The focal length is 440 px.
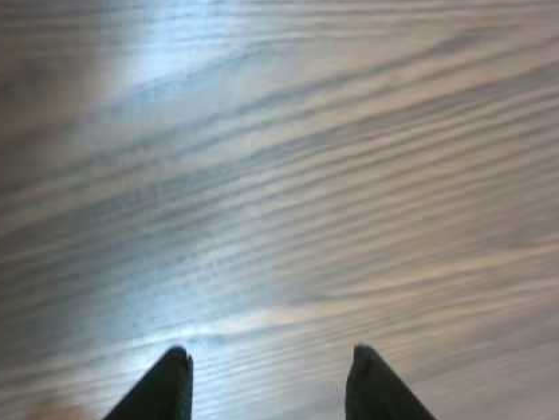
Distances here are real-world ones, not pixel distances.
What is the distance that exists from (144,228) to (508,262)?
0.22 metres

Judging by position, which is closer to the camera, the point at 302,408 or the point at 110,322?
the point at 110,322

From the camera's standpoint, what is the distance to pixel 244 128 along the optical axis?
18.4 cm

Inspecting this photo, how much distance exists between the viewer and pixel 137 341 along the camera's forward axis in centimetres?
19.8

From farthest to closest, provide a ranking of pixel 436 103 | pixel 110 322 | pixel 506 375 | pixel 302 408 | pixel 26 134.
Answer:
pixel 506 375 → pixel 302 408 → pixel 436 103 → pixel 110 322 → pixel 26 134

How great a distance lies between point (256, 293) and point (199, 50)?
0.11 metres

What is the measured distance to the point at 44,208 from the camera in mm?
165

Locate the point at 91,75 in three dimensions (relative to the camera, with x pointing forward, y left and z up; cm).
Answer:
(15.7, 6.9, 4.9)

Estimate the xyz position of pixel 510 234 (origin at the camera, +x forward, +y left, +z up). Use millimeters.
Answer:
(264, -137, -14)

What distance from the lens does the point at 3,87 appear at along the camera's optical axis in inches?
5.83

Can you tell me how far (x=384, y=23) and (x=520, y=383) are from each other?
0.28 meters

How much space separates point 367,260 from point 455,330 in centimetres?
9.1

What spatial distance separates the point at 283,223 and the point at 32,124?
0.365ft

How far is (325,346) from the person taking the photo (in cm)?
24.1

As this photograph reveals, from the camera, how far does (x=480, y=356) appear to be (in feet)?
0.96

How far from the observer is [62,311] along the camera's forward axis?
0.18m

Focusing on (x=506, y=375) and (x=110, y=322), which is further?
(x=506, y=375)

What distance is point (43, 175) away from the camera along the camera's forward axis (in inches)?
6.36

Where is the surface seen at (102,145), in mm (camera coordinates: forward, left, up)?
(166, 68, 25)

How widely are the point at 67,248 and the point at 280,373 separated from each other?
12.9cm

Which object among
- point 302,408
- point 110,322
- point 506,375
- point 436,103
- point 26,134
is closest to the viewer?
point 26,134

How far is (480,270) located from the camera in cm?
26.5

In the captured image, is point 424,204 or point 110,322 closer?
point 110,322
